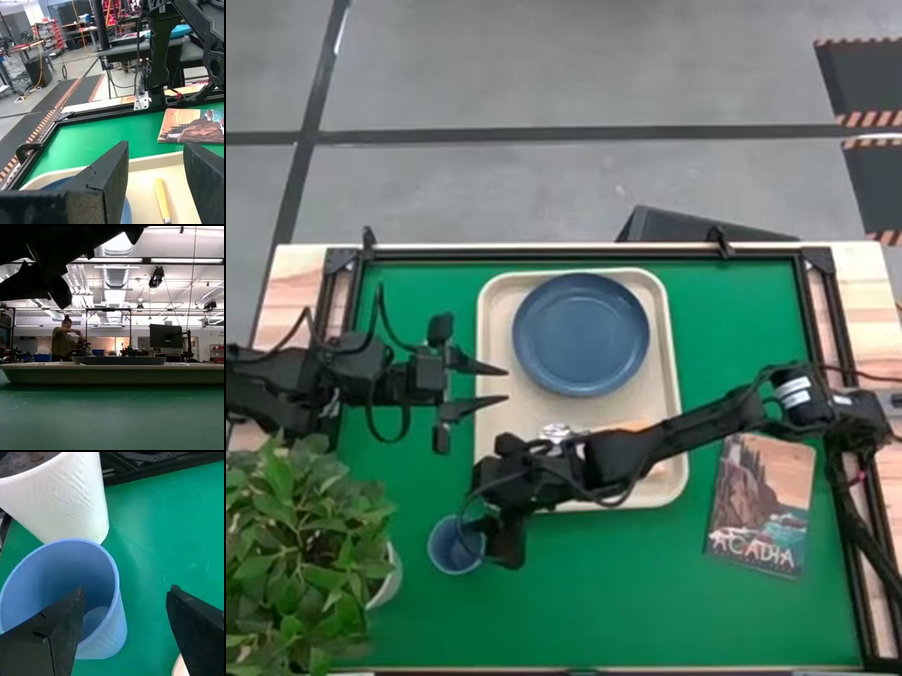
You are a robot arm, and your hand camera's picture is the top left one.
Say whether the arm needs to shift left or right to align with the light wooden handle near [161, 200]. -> right
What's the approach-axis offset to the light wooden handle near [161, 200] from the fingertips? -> 19.1 cm
